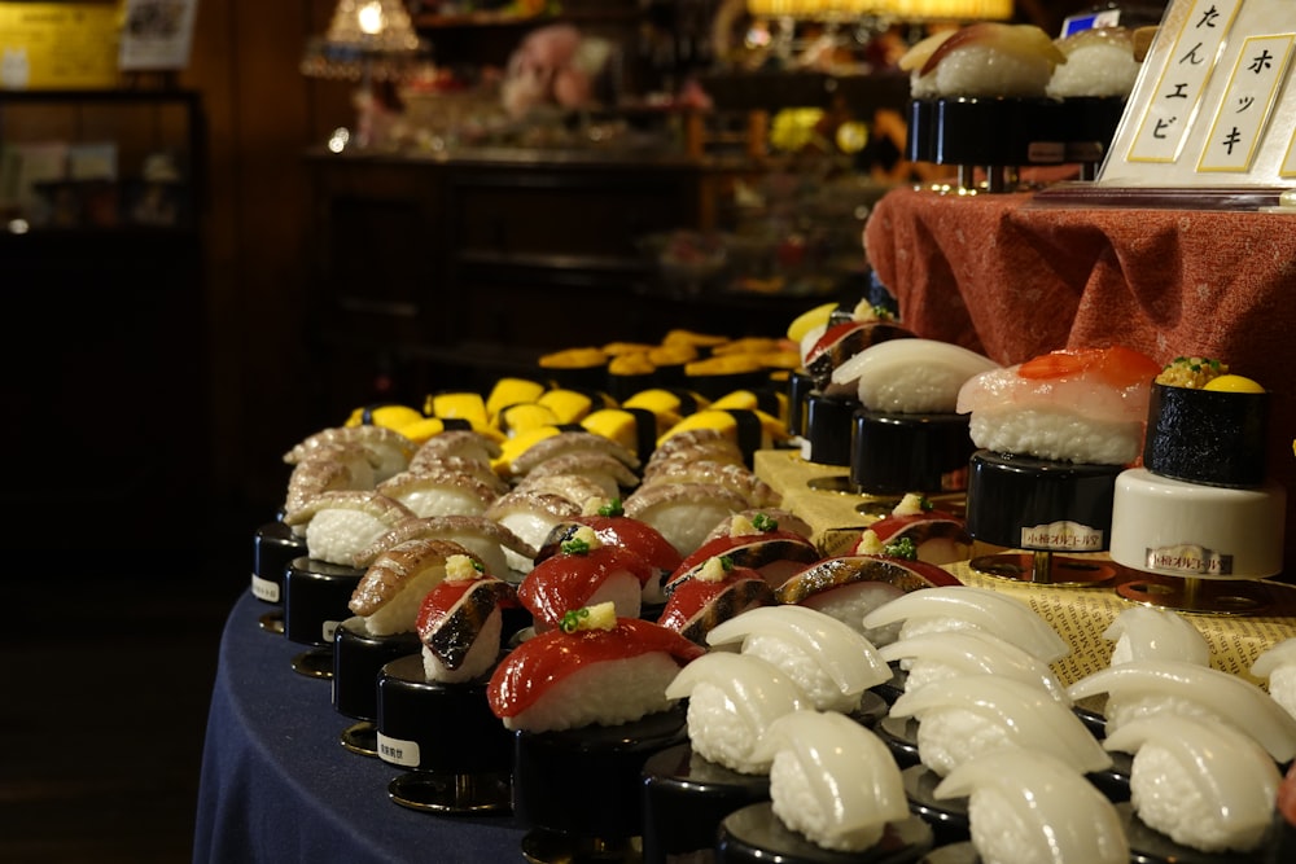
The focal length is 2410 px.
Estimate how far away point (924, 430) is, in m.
0.998
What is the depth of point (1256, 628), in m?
0.858
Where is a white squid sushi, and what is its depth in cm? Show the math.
Pixel: (994, 722)
Opposite edges: (891, 709), (1111, 758)
Apparent size = √((1111 - 891)² + (758 - 709)²) = 225 px
Actual size ≈ 6.9 cm
Depth = focal length × actual size / apparent size = 2410 × 6.9 / 225 = 73.9 cm
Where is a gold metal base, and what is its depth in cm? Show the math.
Pixel: (1199, 595)
Opposite edges: (1116, 588), (1273, 600)
Apparent size = √((1273 - 1116)² + (600 - 588)²) = 157 px
Actual size ≈ 5.9 cm
Depth = focal length × actual size / apparent size = 2410 × 5.9 / 157 = 90.6 cm
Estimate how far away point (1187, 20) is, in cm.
99.5
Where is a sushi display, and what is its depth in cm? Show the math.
Pixel: (1199, 488)
Opposite edges: (1189, 608), (1212, 359)
Apparent size = √((1212 - 1189)² + (608 - 359)²) = 250 px
Actual size ≈ 8.8 cm
Depth = focal length × actual size / apparent size = 2410 × 8.8 / 250 = 84.8 cm
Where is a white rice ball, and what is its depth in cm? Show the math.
Pixel: (601, 694)
Opposite edges: (504, 724), (678, 671)
Apparent size = √((678 - 504)² + (724 - 671)²) = 182 px
Actual size ≈ 6.0 cm
Depth = focal length × actual size / apparent size = 2410 × 6.0 / 182 = 79.5 cm
